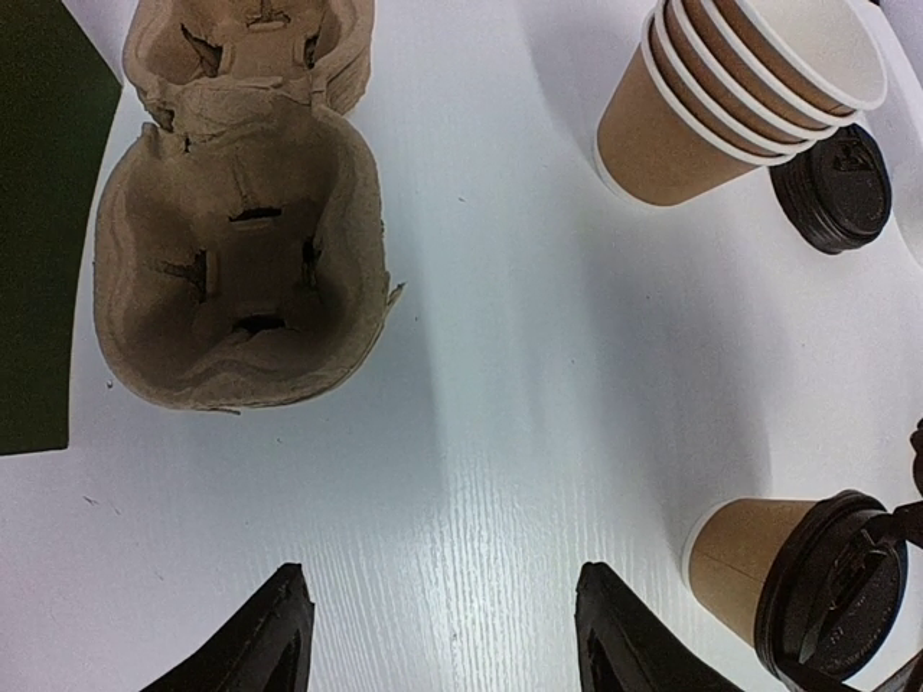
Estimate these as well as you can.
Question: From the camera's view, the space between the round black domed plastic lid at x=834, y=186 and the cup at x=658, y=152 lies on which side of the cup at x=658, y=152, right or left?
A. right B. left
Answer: A.

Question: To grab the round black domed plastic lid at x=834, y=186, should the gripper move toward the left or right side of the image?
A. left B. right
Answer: B.

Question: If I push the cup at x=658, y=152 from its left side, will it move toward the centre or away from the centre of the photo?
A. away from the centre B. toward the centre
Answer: A.

